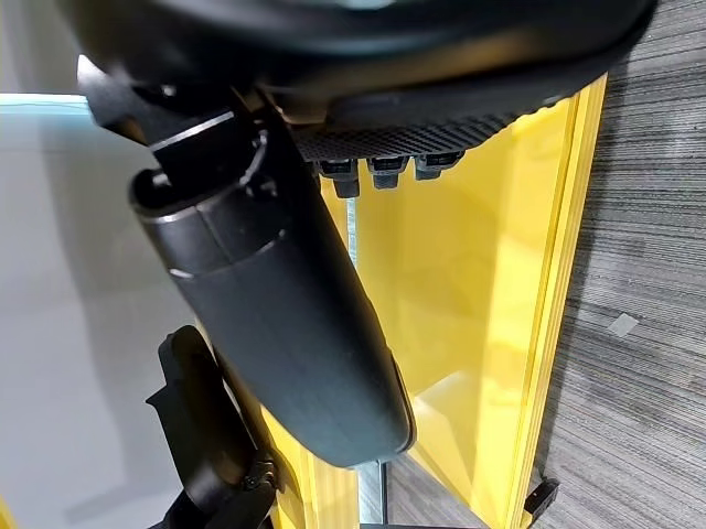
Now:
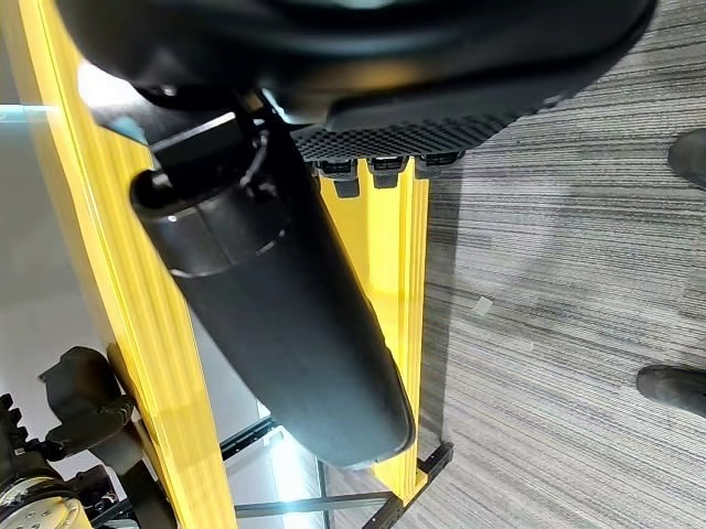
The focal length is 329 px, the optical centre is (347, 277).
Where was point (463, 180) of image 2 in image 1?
[610, 173]
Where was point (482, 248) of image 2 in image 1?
[630, 255]
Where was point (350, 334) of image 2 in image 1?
on the gripper
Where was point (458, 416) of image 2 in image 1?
[570, 450]
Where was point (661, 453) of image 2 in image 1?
out of view
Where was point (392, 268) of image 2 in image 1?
[528, 273]
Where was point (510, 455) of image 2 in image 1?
[639, 504]
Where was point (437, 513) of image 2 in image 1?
out of view
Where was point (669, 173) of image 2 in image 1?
out of view
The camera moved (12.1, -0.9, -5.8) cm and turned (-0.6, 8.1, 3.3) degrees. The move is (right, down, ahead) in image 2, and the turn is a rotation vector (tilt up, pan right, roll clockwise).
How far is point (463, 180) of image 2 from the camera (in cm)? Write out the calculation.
Same point in image 1: (610, 173)
Lens distortion: small
With the camera's turn undone = (610, 173) rotated by (0.6, -8.1, -3.3) degrees = (536, 167)
Disparity in x = 536 - 463 = 73 px
Pixels from centre = 536 - 347 = 189 px
Depth = (focal length * move right - pixels from centre * move ahead) / disparity = (329 * 12.1 - 189 * (-5.8)) / 73 = (3980.9 - (-1096.2)) / 73 = 5077.1 / 73 = 69.5 cm
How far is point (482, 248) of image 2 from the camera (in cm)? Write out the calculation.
Same point in image 1: (630, 255)
Lens distortion: small
With the camera's turn undone = (630, 255) rotated by (0.6, -8.1, -3.3) degrees = (556, 241)
Disparity in x = 556 - 482 = 74 px
Pixels from centre = 556 - 347 = 209 px
Depth = (focal length * move right - pixels from centre * move ahead) / disparity = (329 * 12.1 - 209 * (-5.8)) / 74 = (3980.9 - (-1212.2)) / 74 = 5193.1 / 74 = 70.2 cm
